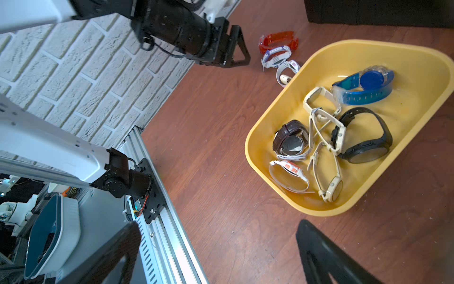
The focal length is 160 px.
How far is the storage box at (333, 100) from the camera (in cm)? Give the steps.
Physical span ≈ 17.7 cm
Edge pixels: (299, 70), (397, 155)
Span in the image = √((397 − 299)² + (155 − 70)²) = 130 px
Depth = focal length × physical span ÷ span in the image = 160 × 17.7 ÷ 130 = 21.8 cm
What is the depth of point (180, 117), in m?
0.525
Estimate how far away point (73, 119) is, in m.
0.542
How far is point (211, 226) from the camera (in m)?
0.320
